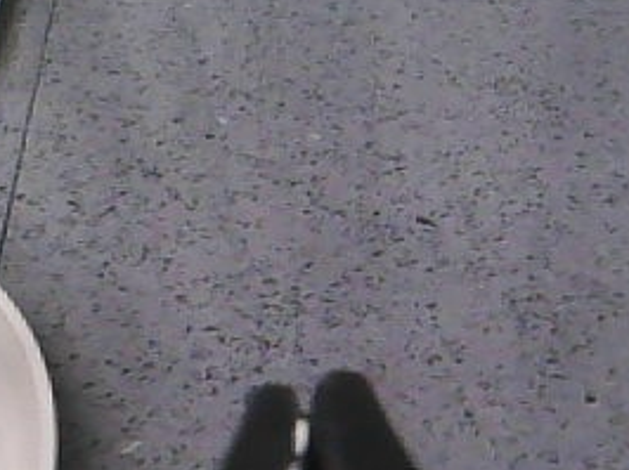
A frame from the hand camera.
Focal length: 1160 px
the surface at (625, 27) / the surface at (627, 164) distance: 79 millimetres
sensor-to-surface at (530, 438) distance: 286 millimetres
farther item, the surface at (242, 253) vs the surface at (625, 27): The surface at (625, 27)
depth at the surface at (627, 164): 361 millimetres
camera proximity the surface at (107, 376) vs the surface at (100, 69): The surface at (107, 376)
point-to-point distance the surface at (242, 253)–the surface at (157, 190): 40 millimetres
